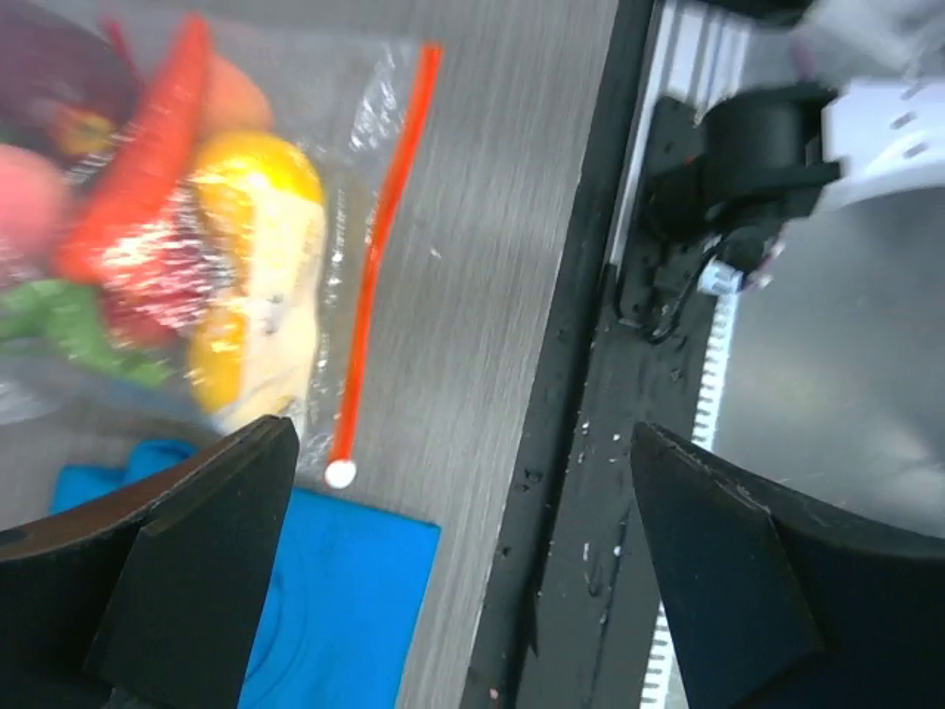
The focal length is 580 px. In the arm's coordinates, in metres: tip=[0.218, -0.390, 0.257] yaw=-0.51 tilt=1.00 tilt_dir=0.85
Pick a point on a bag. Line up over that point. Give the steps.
Bag: pixel (204, 170)
Where the gripper would land: (355, 418)
Error right in the picture ≈ -0.083 m
Error up in the picture ≈ 0.120 m
Picture right, in the arm's axes = (cos(yaw), sin(yaw)) = (cos(-0.51), sin(-0.51)) = (0.873, -0.488)
Picture up, in the arm's axes = (-sin(yaw), cos(yaw)) = (0.488, 0.873)
Move = error right * picture right + error up * picture up = -0.083 * (0.873, -0.488) + 0.120 * (0.488, 0.873) = (-0.014, 0.145) m
Target = tip + move = (0.218, -0.390) + (-0.014, 0.145) = (0.204, -0.245) m
Length of the move = sqrt((-0.014)^2 + 0.145^2) = 0.146 m
Lined up before moving (within 0.02 m)? 0.146 >= 0.02, so no
